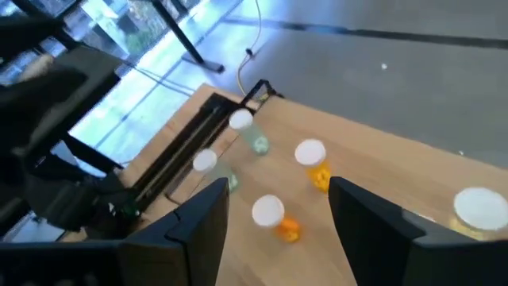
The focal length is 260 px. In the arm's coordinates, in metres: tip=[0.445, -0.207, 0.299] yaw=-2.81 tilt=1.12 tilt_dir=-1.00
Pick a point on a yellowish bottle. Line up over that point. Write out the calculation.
Yellowish bottle: pixel (311, 151)
Spot straight below the gripper: (351, 272)
Offset right in the picture ~ -0.004 m
Offset up in the picture ~ 0.084 m
Picture right, in the arm's axes = (cos(yaw), sin(yaw)) = (cos(-2.81), sin(-2.81)) = (-0.946, -0.326)
Picture up, in the arm's axes = (-sin(yaw), cos(yaw)) = (0.326, -0.946)
Move = offset right * picture right + offset up * picture up = -0.004 * (-0.946, -0.326) + 0.084 * (0.326, -0.946) = (0.031, -0.078) m
Target = tip + move = (0.445, -0.207) + (0.031, -0.078) = (0.476, -0.285) m
Length of the move = sqrt(0.031**2 + (-0.078)**2) = 0.084 m
Already lined up (within 0.02 m)? 0.084 >= 0.02, so no
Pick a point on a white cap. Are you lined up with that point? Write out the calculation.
White cap: pixel (480, 206)
Spot straight below the gripper: (351, 272)
Offset right in the picture ~ 0.091 m
Offset up in the picture ~ 0.014 m
Picture right, in the arm's axes = (cos(yaw), sin(yaw)) = (cos(-2.81), sin(-2.81)) = (-0.946, -0.326)
Picture up, in the arm's axes = (-sin(yaw), cos(yaw)) = (0.326, -0.946)
Move = offset right * picture right + offset up * picture up = 0.091 * (-0.946, -0.326) + 0.014 * (0.326, -0.946) = (-0.082, -0.043) m
Target = tip + move = (0.445, -0.207) + (-0.082, -0.043) = (0.363, -0.250) m
Length of the move = sqrt((-0.082)**2 + (-0.043)**2) = 0.093 m
Lined up (within 0.02 m)? 0.093 >= 0.02, so no
